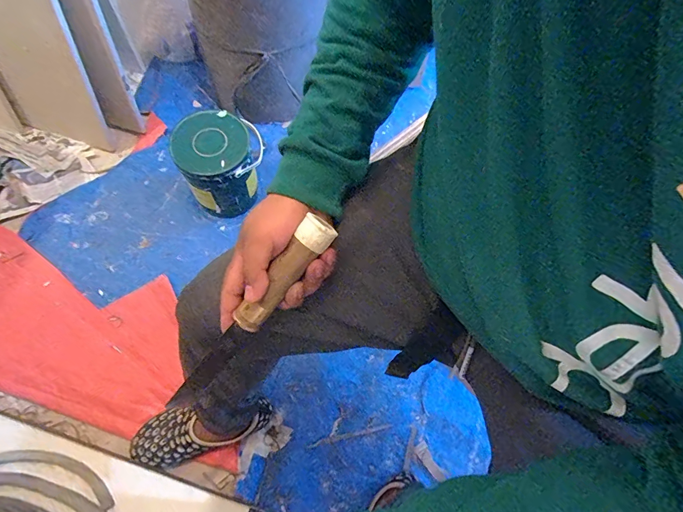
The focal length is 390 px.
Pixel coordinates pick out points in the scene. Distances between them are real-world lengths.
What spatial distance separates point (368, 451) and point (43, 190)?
102.0 centimetres

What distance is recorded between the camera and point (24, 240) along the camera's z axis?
3.059 ft

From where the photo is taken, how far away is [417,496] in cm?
30.0

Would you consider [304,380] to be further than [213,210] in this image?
No

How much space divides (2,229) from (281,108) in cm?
76.1

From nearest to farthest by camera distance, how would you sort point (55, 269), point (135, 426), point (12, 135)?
point (135, 426) < point (55, 269) < point (12, 135)

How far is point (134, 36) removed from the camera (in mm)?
1004

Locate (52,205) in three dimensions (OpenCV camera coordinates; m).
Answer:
(-0.742, -0.131, 0.974)

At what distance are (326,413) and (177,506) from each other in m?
0.321

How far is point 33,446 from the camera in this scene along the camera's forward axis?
69.1 cm

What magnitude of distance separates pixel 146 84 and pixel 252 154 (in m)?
0.485

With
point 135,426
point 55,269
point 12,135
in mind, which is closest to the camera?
point 135,426

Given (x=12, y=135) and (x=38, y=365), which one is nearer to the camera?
(x=38, y=365)

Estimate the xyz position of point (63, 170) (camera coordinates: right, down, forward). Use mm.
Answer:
(-738, -227, 1006)

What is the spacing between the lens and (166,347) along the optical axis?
86.3 centimetres

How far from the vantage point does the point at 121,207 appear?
981mm

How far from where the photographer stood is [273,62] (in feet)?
2.864

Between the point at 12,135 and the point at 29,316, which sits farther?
the point at 12,135

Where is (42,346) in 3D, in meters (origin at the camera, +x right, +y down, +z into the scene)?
(-0.675, 0.203, 0.854)

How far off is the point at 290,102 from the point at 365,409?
2.626 feet

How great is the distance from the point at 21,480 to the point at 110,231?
1.794 ft

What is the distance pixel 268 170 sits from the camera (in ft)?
3.454

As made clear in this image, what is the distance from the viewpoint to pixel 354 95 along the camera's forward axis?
367 mm
